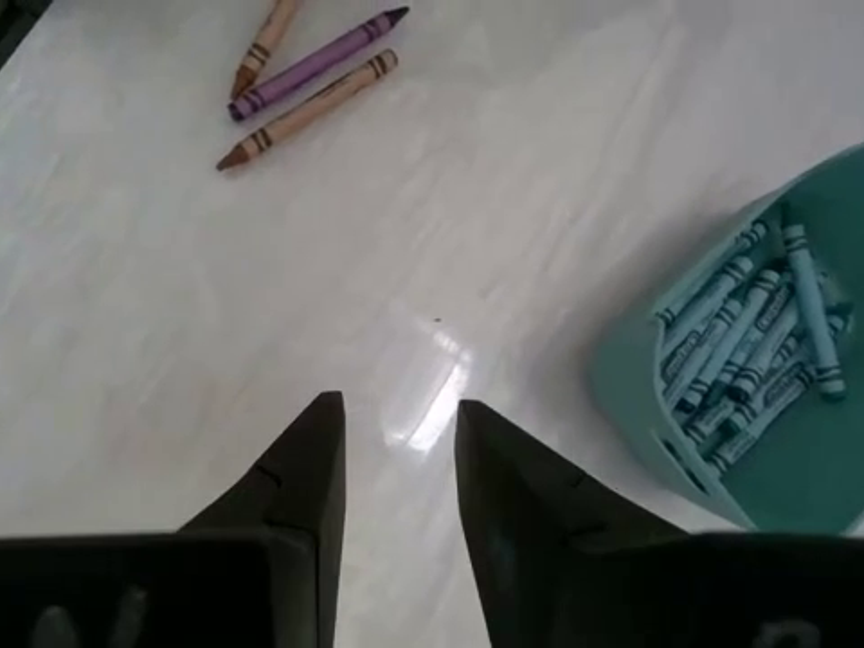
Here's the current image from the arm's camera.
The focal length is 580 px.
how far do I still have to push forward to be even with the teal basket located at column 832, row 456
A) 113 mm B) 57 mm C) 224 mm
A) 113 mm

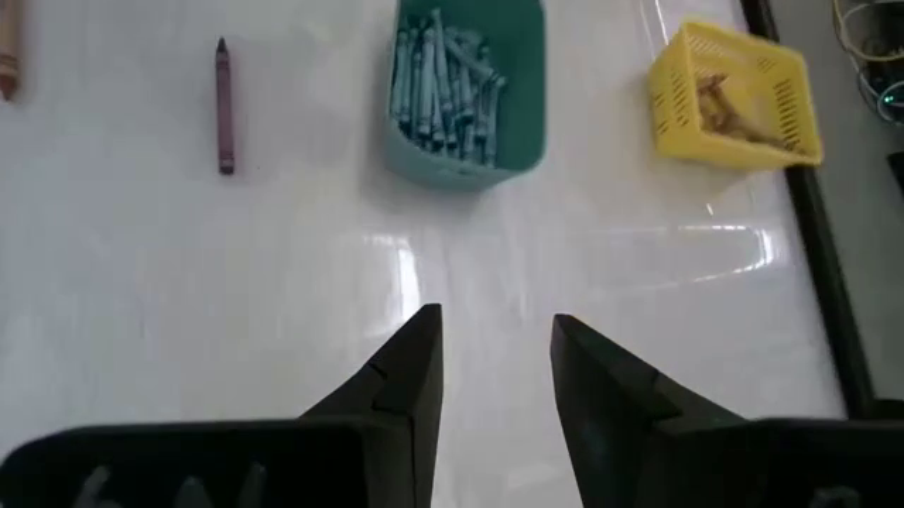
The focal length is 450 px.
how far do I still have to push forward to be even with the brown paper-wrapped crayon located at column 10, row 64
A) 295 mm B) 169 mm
B) 169 mm

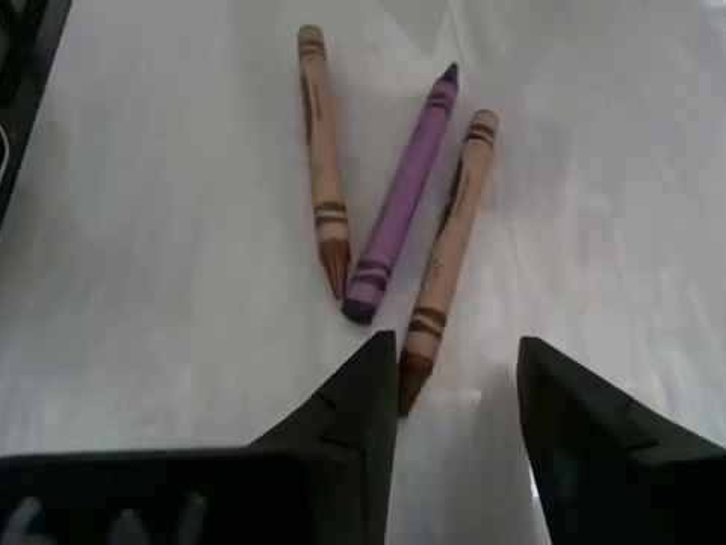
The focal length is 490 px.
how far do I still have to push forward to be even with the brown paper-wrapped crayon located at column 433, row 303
12 mm.

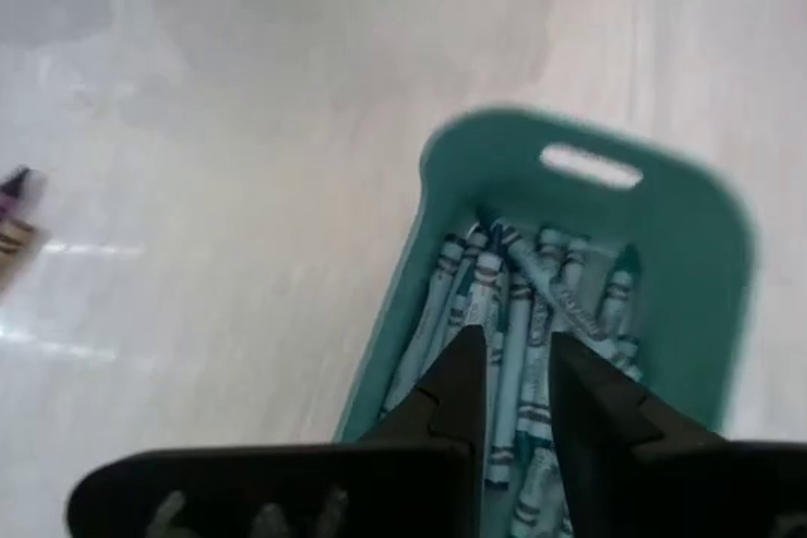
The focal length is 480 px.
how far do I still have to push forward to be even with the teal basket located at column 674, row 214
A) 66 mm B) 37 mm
A) 66 mm

